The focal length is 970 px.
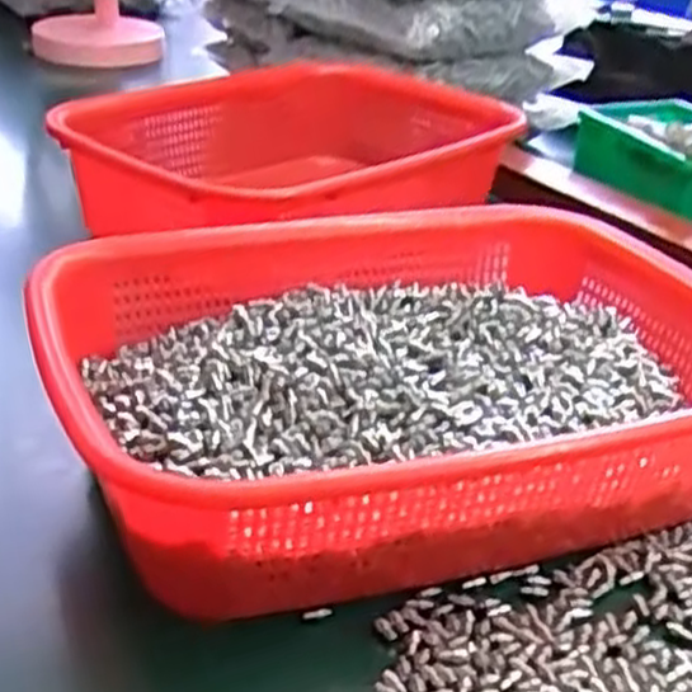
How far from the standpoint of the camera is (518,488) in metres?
0.333

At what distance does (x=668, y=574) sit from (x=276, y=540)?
0.160 meters

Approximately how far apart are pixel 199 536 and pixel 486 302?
233mm

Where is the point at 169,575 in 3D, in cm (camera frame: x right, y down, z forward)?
(-6.0, 7.8, 32.0)

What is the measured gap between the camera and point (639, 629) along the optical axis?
0.343 metres

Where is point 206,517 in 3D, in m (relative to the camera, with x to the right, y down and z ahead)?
(-0.043, 0.053, 0.297)

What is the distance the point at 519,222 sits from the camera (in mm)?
511

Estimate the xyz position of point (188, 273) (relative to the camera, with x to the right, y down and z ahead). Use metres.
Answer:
(-0.073, -0.032, 0.457)

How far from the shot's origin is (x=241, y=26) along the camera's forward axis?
1.021m

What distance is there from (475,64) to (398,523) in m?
0.581

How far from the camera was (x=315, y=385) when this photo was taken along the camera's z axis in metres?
0.398

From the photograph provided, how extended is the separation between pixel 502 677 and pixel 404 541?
0.183ft

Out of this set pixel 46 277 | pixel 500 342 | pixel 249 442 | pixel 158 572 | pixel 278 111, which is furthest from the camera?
pixel 278 111

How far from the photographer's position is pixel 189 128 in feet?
2.349

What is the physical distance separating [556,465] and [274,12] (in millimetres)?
653

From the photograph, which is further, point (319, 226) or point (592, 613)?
point (319, 226)

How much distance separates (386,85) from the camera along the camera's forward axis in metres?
0.793

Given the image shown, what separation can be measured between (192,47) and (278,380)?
2.497 feet

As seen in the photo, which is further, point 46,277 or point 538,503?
point 46,277

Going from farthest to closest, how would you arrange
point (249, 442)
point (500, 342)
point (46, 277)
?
point (500, 342) > point (46, 277) > point (249, 442)

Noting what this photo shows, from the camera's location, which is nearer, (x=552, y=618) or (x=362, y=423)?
(x=552, y=618)

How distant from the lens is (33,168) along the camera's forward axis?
3.750 ft

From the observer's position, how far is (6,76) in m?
1.034
